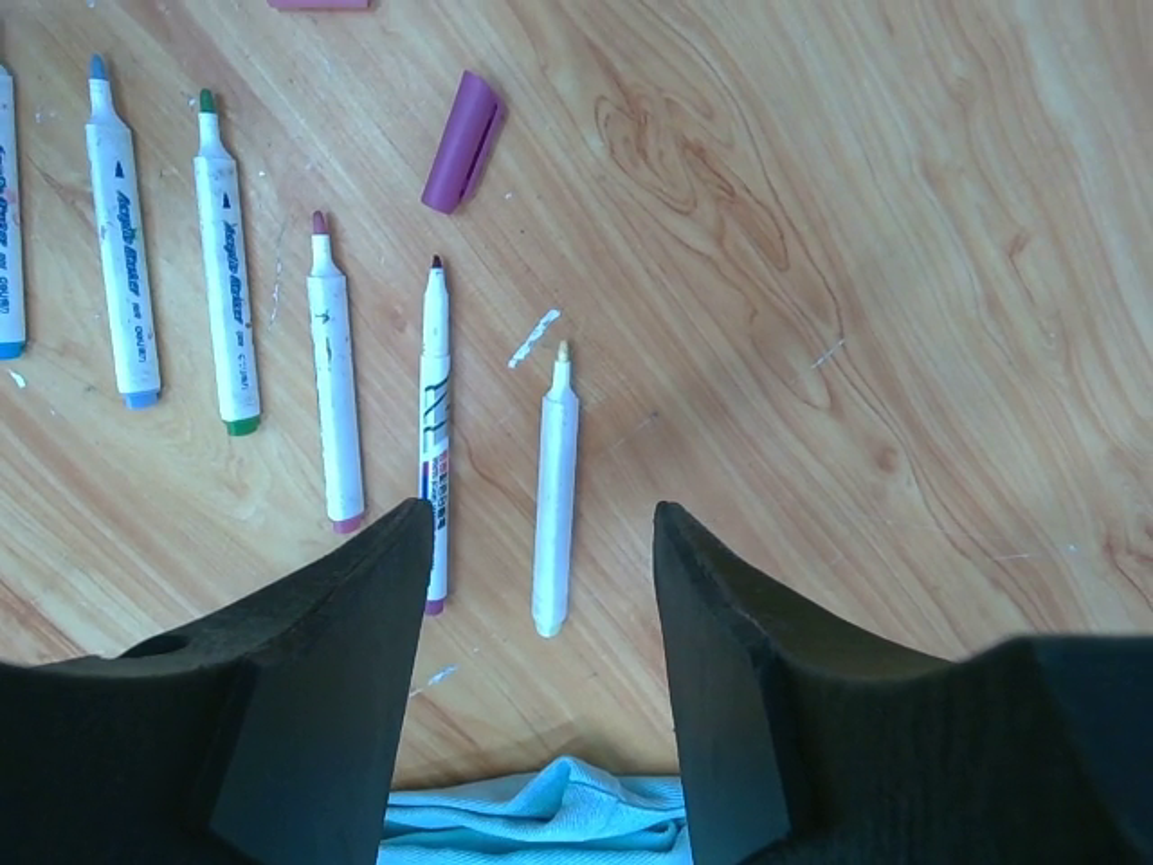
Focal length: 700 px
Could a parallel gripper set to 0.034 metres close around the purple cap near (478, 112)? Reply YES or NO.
YES

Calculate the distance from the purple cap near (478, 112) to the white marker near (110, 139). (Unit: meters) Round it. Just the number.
0.12

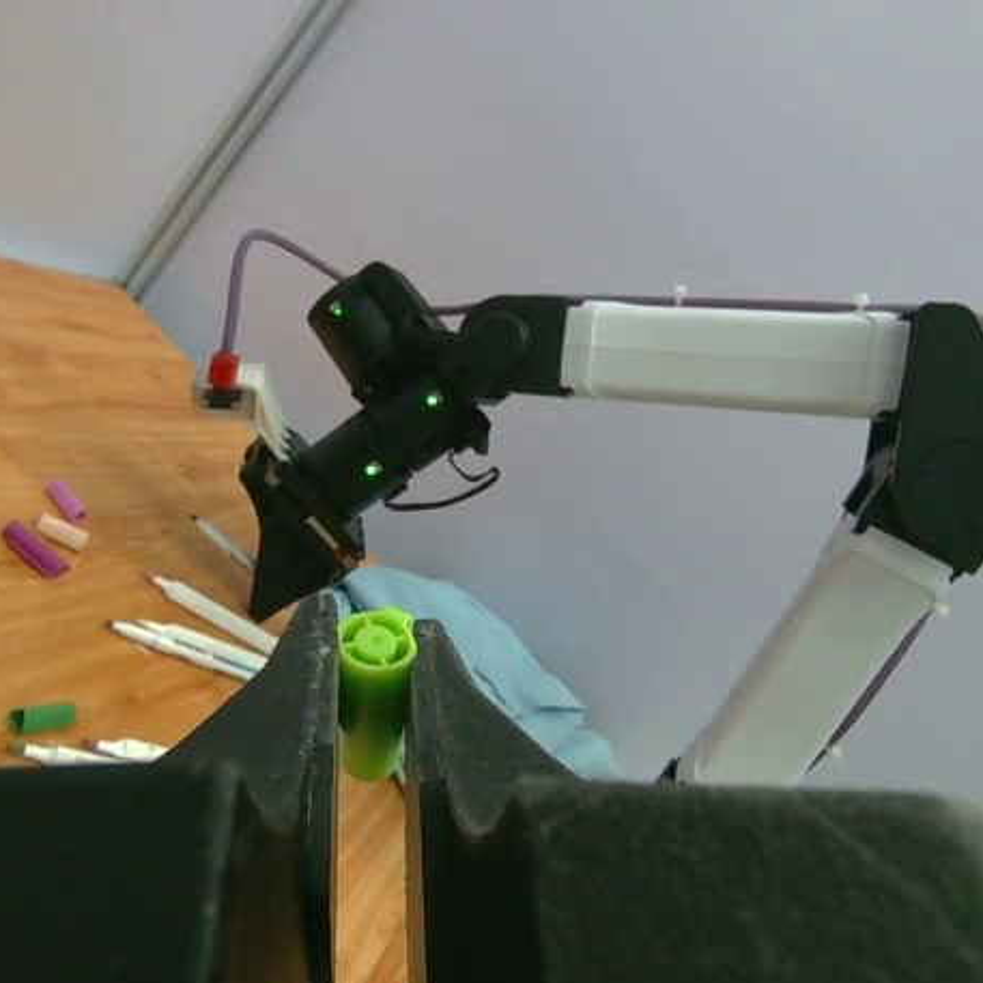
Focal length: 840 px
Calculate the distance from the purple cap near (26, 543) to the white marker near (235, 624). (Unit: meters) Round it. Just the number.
0.15

